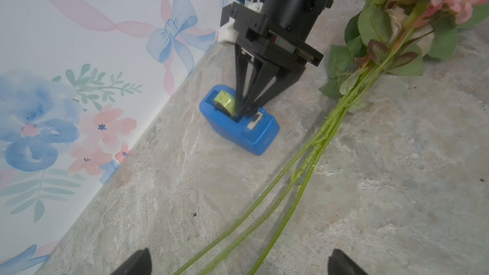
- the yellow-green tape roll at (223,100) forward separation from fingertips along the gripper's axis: 8 inches
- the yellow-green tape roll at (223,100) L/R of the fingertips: left
